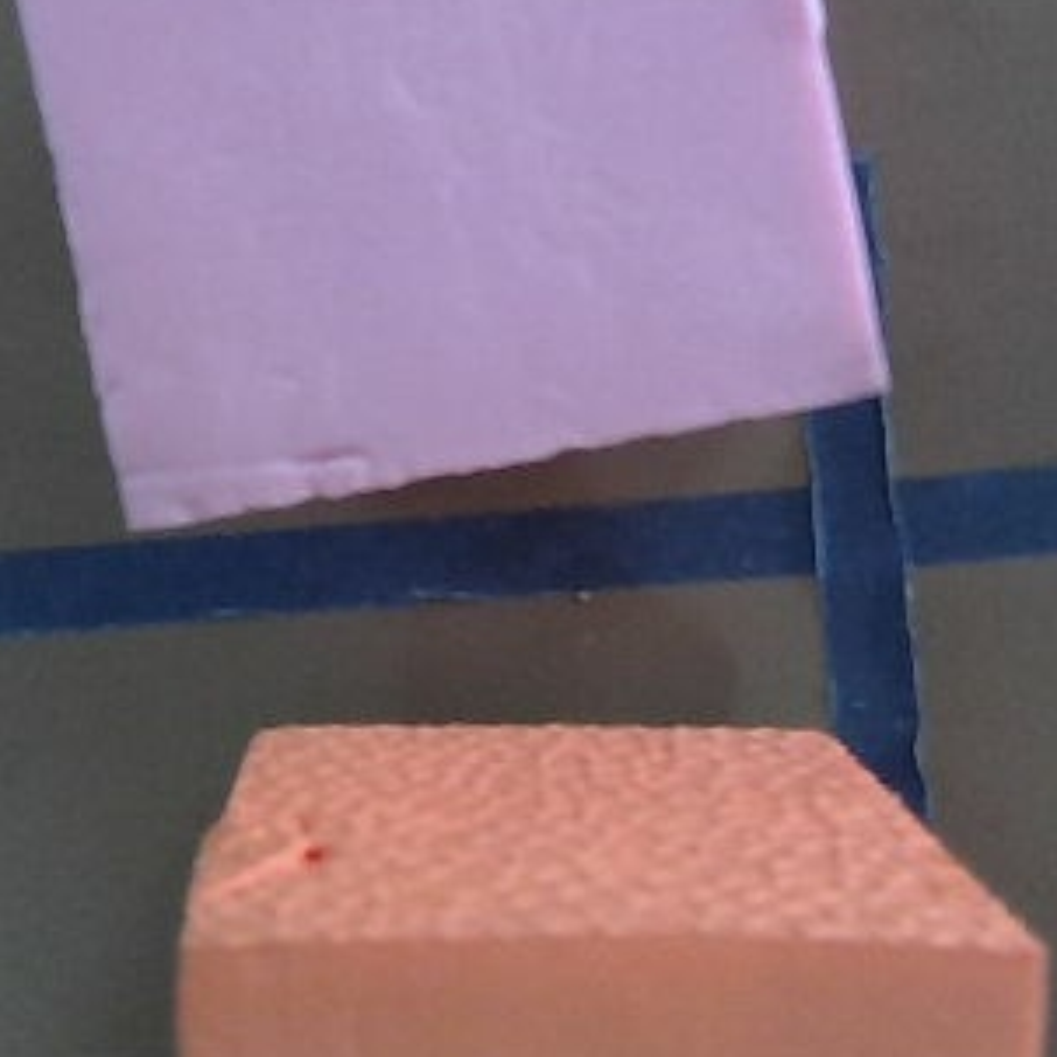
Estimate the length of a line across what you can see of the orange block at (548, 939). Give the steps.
Physical size: about 5.8 cm
Endpoints: (183, 939), (1037, 939)
Size in the image = 1037 - 183 = 854 px
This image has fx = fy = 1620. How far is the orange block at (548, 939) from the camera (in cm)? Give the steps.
Distance from the camera = focal length * physical size / size in the image = 1620 * 5.8 / 854 = 11.0 cm
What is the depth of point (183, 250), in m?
0.13
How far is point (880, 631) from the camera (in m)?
0.18
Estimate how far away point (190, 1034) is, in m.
0.11
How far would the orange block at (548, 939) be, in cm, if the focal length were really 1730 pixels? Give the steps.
Distance from the camera = focal length * physical size / size in the image = 1730 * 5.8 / 854 = 11.7 cm
